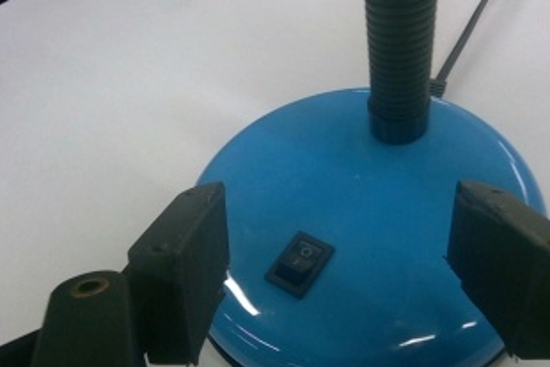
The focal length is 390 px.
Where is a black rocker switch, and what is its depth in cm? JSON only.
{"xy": [300, 263], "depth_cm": 12.8}
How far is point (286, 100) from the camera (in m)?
0.220
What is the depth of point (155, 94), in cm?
24.5
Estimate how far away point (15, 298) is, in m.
0.170
